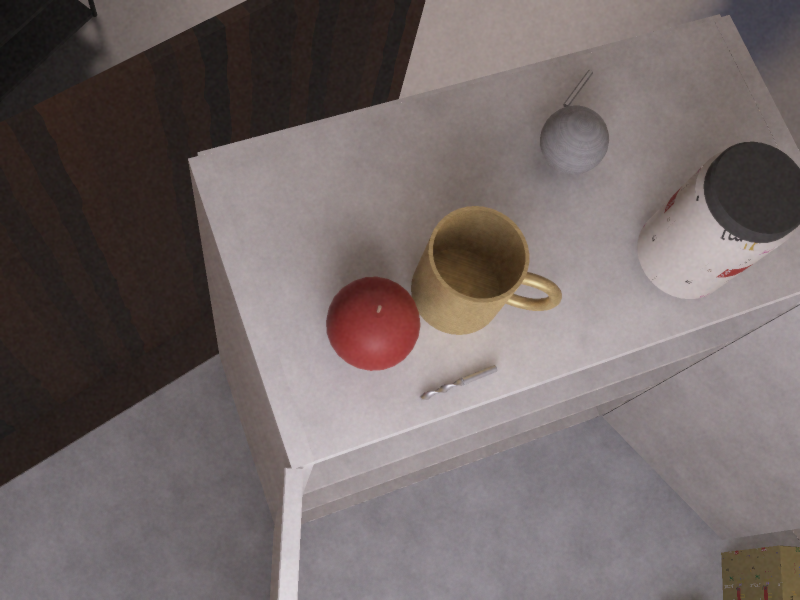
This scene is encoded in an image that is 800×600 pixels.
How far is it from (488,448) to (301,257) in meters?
0.702

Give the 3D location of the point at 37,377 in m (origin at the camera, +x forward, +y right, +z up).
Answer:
(1.951, -0.733, -0.157)

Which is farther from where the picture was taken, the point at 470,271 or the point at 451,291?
the point at 470,271

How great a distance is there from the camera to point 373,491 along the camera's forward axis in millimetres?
1352

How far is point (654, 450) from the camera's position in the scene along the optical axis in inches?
54.55

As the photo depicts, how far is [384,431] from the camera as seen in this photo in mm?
737

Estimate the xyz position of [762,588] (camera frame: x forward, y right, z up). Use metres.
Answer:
(1.284, 0.482, -0.384)

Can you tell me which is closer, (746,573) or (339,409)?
(339,409)

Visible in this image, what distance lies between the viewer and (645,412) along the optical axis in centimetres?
132.5

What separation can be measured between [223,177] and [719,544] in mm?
992

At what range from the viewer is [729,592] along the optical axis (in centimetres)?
137.3

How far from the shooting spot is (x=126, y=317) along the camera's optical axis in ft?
6.450

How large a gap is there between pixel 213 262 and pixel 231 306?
71mm

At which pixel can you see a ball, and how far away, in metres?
(574, 139), 0.776 metres

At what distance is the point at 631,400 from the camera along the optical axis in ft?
4.374

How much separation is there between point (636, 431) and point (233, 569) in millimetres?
599

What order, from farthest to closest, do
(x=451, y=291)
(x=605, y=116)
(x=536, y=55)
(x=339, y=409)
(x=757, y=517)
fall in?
1. (x=536, y=55)
2. (x=757, y=517)
3. (x=605, y=116)
4. (x=339, y=409)
5. (x=451, y=291)

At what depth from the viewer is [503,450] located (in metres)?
1.398
